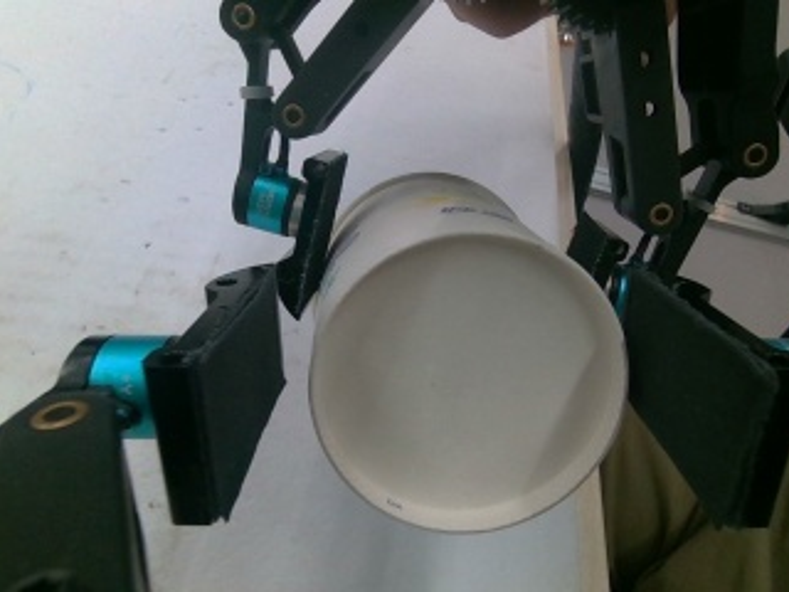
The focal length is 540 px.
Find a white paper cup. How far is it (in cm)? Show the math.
Position in the image: (469, 361)
Opposite edges: (349, 481), (550, 248)
Size in pixels = √((550 - 349)² + (481 - 248)²) = 308 px
Physical size ≈ 4.8 cm
Depth = focal length · physical size / size in pixels = 540 · 4.8 / 308 = 8.4 cm
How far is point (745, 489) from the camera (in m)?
0.072
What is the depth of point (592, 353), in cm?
8.4
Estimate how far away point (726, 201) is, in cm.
114.5
